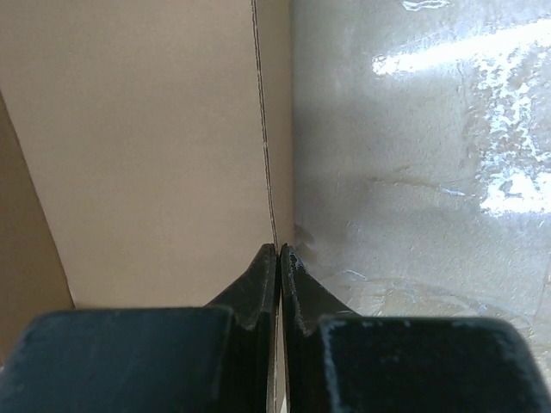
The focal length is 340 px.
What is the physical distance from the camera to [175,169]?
20.6 centimetres

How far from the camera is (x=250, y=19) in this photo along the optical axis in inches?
6.64

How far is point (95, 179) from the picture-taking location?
222 millimetres

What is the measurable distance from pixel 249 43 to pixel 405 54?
0.254 feet

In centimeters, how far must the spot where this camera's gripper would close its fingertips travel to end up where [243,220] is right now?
6.2

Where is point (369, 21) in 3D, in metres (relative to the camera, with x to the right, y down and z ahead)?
(0.040, -0.088, 0.155)

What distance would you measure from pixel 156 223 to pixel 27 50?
0.422 ft

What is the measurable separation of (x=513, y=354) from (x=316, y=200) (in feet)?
0.52

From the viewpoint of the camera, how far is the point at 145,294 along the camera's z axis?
245 mm

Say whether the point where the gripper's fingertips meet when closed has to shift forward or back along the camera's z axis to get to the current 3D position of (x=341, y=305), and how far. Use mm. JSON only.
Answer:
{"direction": "back", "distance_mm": 66}

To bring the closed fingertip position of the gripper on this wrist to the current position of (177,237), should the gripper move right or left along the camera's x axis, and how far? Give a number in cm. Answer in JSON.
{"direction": "left", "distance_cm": 6.7}

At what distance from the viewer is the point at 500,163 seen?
0.15 metres

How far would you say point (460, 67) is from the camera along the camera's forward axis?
0.15 meters

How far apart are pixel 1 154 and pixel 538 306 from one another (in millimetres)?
323

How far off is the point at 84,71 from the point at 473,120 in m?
0.21

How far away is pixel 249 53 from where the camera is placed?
17.4 cm

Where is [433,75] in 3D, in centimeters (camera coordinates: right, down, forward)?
(6.8, -6.2, 15.2)

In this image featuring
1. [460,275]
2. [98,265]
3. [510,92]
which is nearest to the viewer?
[510,92]

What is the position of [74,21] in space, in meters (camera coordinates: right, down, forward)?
(-0.118, -0.108, 0.190)

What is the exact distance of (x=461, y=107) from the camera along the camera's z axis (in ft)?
0.50

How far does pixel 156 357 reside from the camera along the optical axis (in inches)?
1.22

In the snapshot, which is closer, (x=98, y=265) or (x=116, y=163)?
(x=116, y=163)

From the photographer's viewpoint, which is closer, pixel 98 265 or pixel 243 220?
pixel 243 220

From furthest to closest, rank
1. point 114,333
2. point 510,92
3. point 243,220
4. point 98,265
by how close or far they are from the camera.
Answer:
point 98,265, point 243,220, point 510,92, point 114,333

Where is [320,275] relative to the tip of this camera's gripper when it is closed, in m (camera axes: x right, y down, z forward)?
(0.024, 0.020, 0.054)

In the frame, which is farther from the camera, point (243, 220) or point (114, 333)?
point (243, 220)

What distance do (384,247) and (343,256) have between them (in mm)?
24
